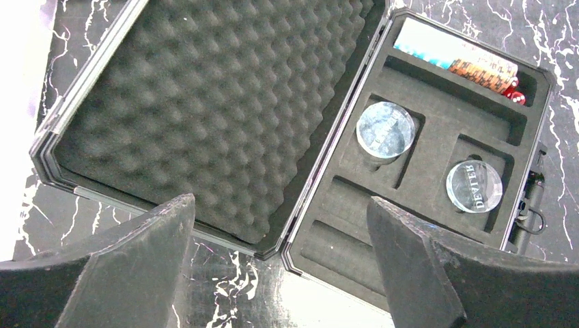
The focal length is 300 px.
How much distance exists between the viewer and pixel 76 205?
1.134 ft

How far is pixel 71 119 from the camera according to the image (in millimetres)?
163

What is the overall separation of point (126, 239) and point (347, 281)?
0.250 meters

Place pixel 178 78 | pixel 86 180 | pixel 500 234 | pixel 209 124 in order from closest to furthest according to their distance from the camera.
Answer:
1. pixel 86 180
2. pixel 178 78
3. pixel 209 124
4. pixel 500 234

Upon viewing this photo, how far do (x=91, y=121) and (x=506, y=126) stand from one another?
0.416m

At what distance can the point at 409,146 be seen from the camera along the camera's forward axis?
1.062ft

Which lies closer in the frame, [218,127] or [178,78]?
[178,78]

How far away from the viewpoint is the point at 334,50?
32.3 centimetres

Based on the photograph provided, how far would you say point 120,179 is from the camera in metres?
0.199

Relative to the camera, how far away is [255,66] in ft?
0.852

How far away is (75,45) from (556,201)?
65.1cm

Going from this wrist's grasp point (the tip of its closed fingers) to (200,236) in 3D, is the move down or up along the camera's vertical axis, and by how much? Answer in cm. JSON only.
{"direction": "down", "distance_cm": 3.8}

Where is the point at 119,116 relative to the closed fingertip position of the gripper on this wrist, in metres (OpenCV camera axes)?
(-0.105, -0.051, 0.043)

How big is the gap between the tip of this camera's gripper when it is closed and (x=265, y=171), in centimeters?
14.6

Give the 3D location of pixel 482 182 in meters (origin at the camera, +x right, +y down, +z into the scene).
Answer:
(0.217, 0.017, 0.319)

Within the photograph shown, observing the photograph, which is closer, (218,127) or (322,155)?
(218,127)

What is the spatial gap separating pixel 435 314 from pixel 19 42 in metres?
0.478

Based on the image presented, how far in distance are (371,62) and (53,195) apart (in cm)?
40.3

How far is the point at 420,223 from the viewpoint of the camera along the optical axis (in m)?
0.105

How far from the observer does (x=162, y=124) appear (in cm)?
21.4

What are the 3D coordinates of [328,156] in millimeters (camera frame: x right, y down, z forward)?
(47, -11, 314)

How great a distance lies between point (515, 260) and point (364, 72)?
29.4 centimetres

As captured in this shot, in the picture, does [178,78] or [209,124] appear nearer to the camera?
[178,78]

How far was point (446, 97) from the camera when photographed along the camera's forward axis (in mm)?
350

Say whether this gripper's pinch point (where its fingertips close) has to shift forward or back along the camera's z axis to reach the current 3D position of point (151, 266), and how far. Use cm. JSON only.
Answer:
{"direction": "back", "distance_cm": 4.7}

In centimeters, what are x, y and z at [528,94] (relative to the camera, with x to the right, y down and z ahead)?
(29.0, -8.6, 34.5)

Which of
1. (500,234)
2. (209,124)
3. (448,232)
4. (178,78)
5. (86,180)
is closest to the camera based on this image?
(448,232)
